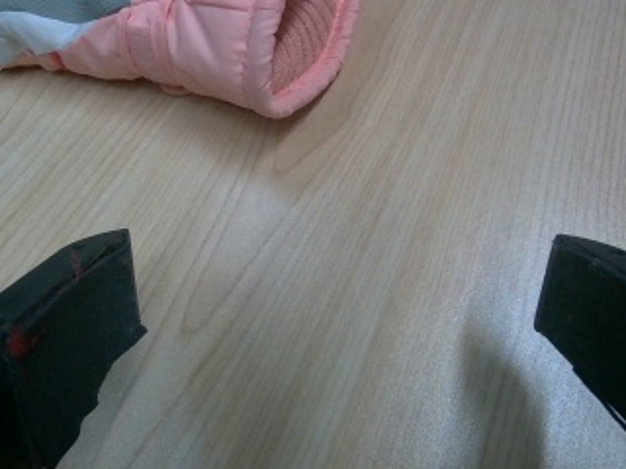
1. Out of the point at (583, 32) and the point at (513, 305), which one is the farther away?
the point at (583, 32)
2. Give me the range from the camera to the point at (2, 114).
6.6 in
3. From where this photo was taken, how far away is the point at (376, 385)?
4.2 in
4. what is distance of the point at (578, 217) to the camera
5.0 in
